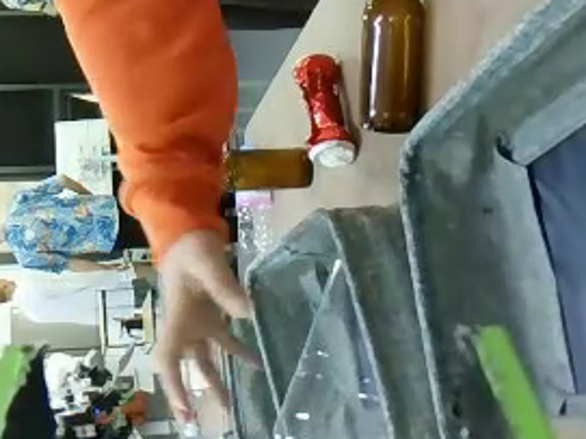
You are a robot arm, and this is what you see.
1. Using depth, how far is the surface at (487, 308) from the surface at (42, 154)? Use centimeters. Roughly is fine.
539 centimeters
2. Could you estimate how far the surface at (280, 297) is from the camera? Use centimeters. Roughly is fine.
87 centimeters
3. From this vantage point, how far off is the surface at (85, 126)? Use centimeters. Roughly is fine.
556 centimeters
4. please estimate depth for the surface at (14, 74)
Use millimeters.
5509 millimeters
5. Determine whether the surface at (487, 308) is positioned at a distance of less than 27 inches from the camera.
yep
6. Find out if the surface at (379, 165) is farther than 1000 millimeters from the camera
nope
